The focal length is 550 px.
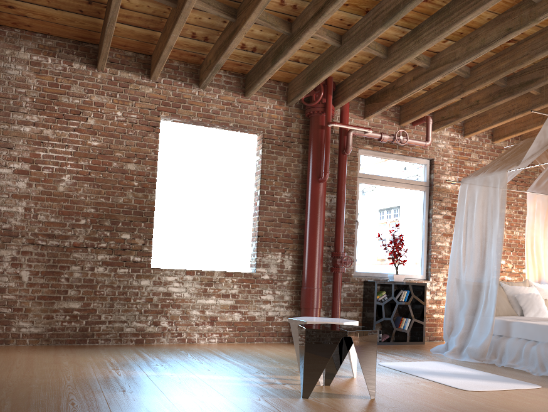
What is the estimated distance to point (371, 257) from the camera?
7.71m

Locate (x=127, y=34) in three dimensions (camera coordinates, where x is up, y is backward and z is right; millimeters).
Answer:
(1853, -6238, -1590)

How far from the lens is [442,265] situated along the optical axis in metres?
8.04

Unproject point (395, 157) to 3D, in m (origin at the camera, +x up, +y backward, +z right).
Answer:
(0.70, -8.00, 1.77)

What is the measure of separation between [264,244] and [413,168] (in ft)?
8.65

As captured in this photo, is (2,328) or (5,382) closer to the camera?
(5,382)

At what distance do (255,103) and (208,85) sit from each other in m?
0.63

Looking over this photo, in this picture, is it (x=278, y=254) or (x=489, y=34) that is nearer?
(x=489, y=34)

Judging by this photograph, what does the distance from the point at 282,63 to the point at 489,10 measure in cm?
215

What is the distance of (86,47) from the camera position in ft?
21.3

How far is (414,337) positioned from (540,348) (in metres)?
2.51

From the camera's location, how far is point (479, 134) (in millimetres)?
8528

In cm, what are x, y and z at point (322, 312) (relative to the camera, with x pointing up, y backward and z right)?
(-141, -724, 65)

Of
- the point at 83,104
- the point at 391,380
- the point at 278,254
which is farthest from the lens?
the point at 278,254

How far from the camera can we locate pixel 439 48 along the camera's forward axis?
20.4 ft

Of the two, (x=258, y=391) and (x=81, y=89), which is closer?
(x=258, y=391)

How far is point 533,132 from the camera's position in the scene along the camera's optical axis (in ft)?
28.3

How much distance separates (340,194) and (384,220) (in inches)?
39.0

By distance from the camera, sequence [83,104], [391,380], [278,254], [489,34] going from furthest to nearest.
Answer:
[278,254] → [83,104] → [489,34] → [391,380]

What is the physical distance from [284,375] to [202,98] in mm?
3716

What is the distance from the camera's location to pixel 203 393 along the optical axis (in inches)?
151

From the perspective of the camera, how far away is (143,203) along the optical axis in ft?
21.5

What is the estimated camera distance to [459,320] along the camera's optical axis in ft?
20.8
